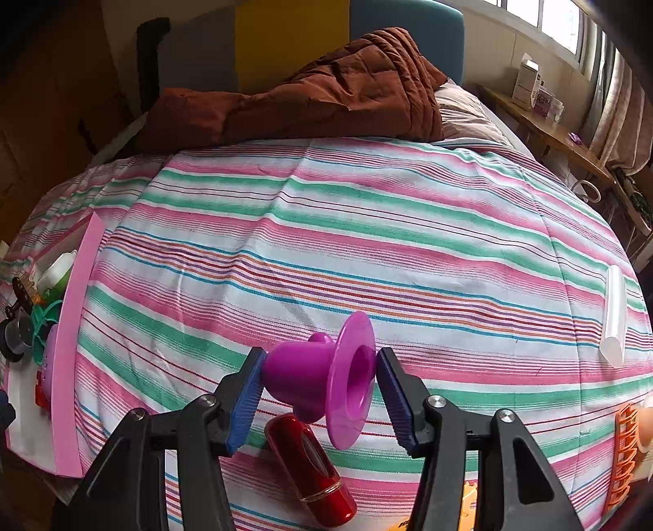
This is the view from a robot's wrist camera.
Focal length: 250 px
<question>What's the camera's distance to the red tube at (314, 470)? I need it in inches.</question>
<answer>The red tube at (314, 470) lies at roughly 4.0 inches from the camera.</answer>
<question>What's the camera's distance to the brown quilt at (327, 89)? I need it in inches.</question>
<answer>The brown quilt at (327, 89) lies at roughly 10.8 inches from the camera.</answer>
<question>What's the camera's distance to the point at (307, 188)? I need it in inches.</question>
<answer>The point at (307, 188) lies at roughly 9.6 inches from the camera.</answer>
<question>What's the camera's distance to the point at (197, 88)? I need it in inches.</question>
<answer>The point at (197, 88) lies at roughly 25.0 inches from the camera.</answer>
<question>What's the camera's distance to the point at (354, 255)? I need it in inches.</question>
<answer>The point at (354, 255) lies at roughly 8.0 inches from the camera.</answer>
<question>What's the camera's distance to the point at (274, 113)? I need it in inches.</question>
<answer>The point at (274, 113) lies at roughly 10.7 inches from the camera.</answer>
